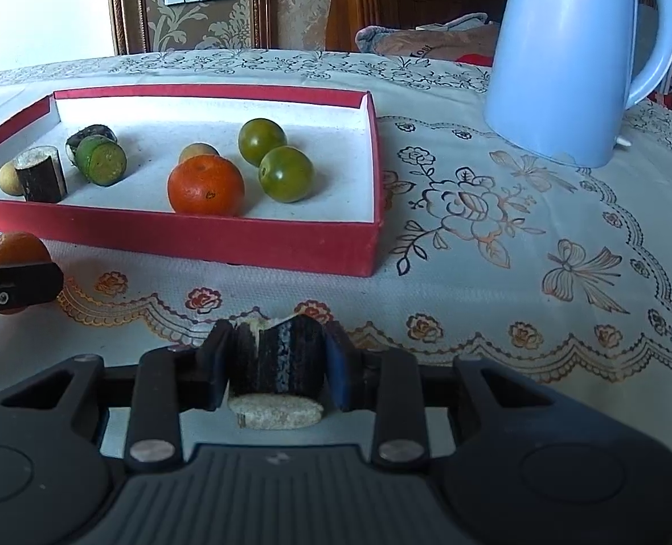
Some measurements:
The point at 11,70 and the point at 300,412 differ in depth, and the closer of them is the point at 300,412.
In terms of distance to the camera, between the point at 627,193 and the point at 222,312 the larger belongs to the point at 627,193.
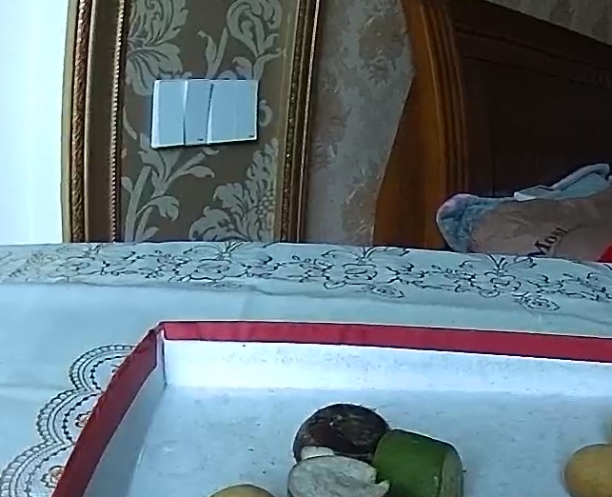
The point at 376,328 and the point at 117,187 differ in depth, and the closer of them is the point at 376,328.
In terms of distance to the camera, between the point at 377,228 and the point at 121,350 the larger belongs to the point at 377,228.
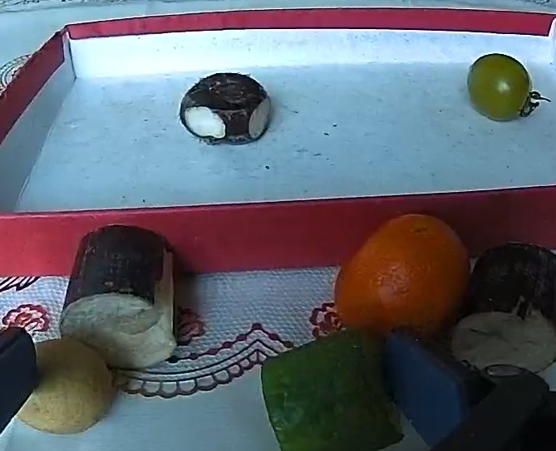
The point at 132,106 and the point at 238,220 differ in depth, and the closer of them is the point at 238,220.
In terms of distance to the camera, between the point at 296,207 and the point at 201,196 the larger belongs to the point at 201,196.
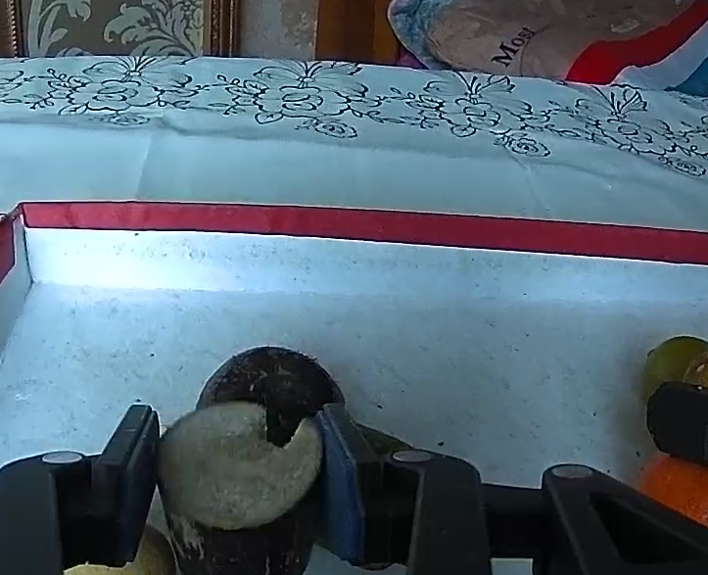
The point at 82,430 and the point at 401,25 differ in depth, and the closer of them is the point at 82,430.
In terms of distance to the camera, between the point at 118,263 and the point at 274,521 the larger belongs to the point at 118,263.
